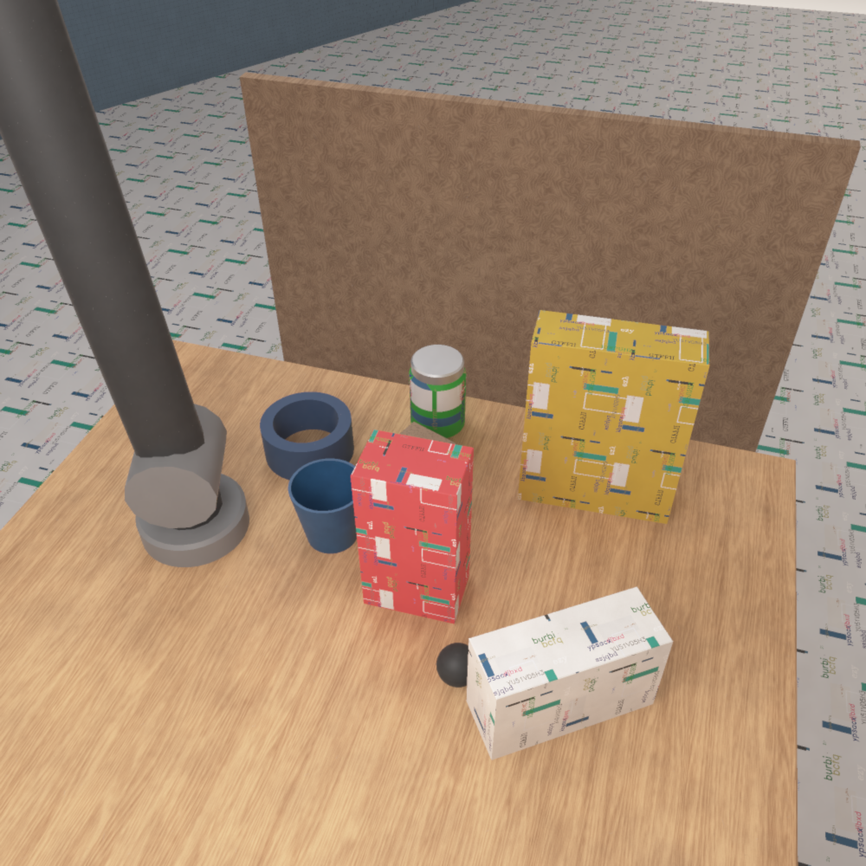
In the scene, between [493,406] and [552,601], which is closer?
[552,601]

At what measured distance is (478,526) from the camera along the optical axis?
3.048 ft

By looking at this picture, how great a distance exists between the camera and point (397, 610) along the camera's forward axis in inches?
33.33

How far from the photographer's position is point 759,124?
3352 millimetres

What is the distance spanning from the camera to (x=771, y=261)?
1.185 meters

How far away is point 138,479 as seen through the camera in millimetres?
809

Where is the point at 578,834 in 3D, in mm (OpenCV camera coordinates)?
(117, 324, 686)

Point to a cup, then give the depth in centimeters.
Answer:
[325, 494], 92.1 centimeters

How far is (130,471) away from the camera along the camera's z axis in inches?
32.45

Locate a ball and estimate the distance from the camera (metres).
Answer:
[454,664], 0.760 metres

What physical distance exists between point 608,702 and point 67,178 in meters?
0.604

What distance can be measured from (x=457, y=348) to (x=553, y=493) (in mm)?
563

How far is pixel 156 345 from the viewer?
74.2 cm

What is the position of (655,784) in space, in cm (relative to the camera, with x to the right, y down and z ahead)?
(18.7, 29.6, 71.6)

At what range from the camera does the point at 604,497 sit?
925mm

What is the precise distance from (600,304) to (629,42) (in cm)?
330.1

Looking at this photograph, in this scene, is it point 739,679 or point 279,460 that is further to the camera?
point 279,460

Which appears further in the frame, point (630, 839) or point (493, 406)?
point (493, 406)

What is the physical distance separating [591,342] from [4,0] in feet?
1.755
